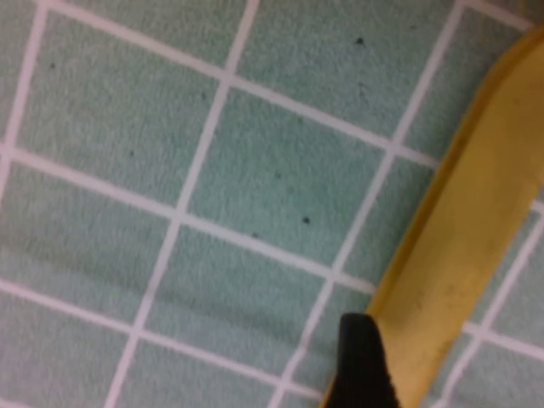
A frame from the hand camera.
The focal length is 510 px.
Compare the depth of the surface at (342, 81) and the surface at (240, 392); which is closer to the camera? Answer in a sentence.
The surface at (342, 81) is nearer the lens.
Range to the surface at (404, 257)? Answer in a sentence.
That's 5.6 inches.
What's the 3D distance the surface at (404, 257) to the surface at (240, 392)? Tell me briefly.
2.6 inches
Find the distance between the surface at (274, 171) and the camera. Tell me briefly.
About 5.6 inches.
please estimate depth for the surface at (55, 240)
Tell me briefly.
About 5.8 inches from the camera.
How far is the surface at (268, 19) from me, looking through this camera? Tell me briefly.
Close to 5.1 inches.
How far is the surface at (121, 175) from me, looking through this camera? Tell me briefly.
Roughly 5.6 inches.
Quick check: how far is the surface at (55, 240) from the surface at (274, 171)? Tell me briefly.
Close to 2.6 inches.
